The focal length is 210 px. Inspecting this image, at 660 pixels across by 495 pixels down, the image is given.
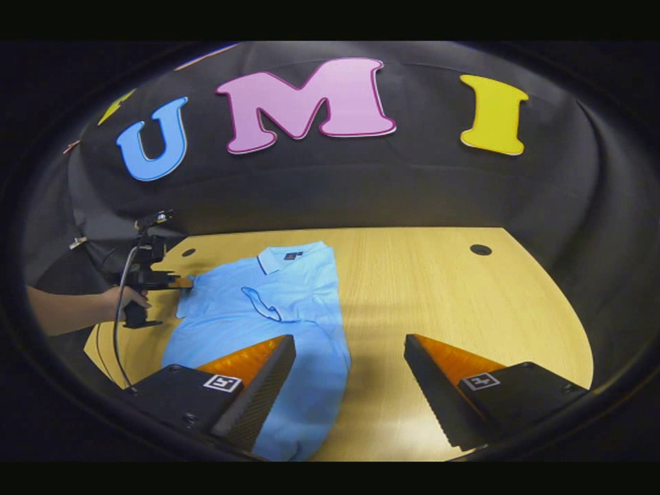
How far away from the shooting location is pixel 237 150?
424mm

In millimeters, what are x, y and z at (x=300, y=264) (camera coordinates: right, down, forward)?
(-67, 43, 472)

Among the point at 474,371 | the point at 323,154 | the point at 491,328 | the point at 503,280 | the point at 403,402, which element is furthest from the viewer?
the point at 323,154

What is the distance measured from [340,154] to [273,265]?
32.9cm

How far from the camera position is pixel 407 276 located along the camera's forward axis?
15.48 inches

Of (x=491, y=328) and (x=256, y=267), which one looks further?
(x=256, y=267)

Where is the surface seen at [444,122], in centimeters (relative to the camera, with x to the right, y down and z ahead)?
(23.3, -31.9, 30.3)

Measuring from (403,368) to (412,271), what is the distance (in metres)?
0.234

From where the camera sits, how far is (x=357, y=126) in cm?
36.0

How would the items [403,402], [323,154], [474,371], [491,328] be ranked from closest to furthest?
1. [474,371]
2. [403,402]
3. [491,328]
4. [323,154]

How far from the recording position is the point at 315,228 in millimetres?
638

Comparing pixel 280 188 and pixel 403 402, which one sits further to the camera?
pixel 280 188

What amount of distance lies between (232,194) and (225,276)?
0.274m

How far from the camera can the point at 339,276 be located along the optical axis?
0.425 metres

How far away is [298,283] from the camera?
1.349ft

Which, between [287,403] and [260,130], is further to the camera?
[260,130]

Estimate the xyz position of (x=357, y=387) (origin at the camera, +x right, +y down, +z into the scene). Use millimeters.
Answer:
(31, 201, 204)

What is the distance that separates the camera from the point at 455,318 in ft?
0.895

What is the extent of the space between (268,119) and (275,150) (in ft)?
0.332

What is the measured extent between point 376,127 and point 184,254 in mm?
760

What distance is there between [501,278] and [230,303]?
577mm

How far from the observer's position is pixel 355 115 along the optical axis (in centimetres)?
33.8

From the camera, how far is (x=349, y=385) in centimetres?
20.9
